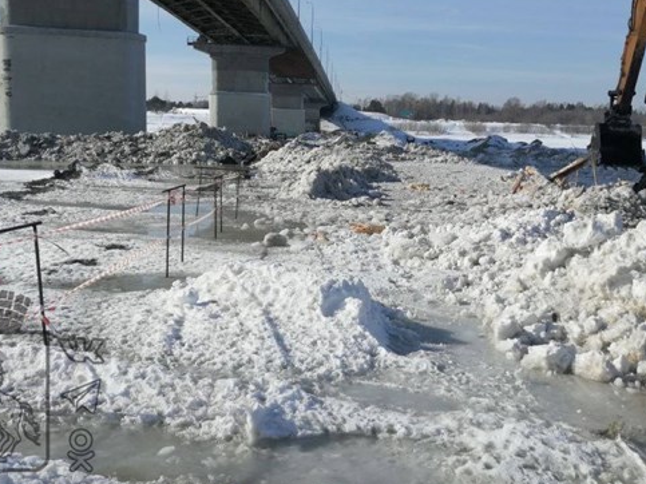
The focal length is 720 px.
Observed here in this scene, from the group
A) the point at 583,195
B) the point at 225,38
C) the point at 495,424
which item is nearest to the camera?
the point at 495,424

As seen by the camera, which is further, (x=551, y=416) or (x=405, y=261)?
(x=405, y=261)

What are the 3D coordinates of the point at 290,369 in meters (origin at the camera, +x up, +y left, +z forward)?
(-1.10, 0.28, 6.23)

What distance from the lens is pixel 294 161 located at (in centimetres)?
2824

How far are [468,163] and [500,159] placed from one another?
441cm

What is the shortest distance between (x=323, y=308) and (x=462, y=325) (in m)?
1.63

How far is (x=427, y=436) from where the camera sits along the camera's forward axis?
5101 mm

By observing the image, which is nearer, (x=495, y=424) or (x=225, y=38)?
(x=495, y=424)

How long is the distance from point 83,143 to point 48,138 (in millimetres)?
1723

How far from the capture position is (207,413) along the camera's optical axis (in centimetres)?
529

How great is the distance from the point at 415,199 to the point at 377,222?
523 centimetres

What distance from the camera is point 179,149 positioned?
3203 centimetres

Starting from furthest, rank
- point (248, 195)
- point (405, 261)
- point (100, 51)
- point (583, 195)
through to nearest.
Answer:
point (100, 51) → point (248, 195) → point (583, 195) → point (405, 261)

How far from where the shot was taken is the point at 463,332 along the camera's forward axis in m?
7.60

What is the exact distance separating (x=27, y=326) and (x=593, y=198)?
1126cm

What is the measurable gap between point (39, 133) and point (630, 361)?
30.1 metres

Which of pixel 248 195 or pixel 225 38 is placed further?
pixel 225 38

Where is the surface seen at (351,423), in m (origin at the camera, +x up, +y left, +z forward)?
(-1.33, -0.21, 5.26)

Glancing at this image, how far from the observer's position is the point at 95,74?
1234 inches

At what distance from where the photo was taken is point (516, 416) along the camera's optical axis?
18.1 ft

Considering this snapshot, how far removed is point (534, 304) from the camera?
7683 millimetres

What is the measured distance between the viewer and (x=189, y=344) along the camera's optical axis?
21.9ft

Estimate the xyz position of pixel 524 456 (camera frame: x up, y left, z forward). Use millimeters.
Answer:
(-1436, -1351, 4782)
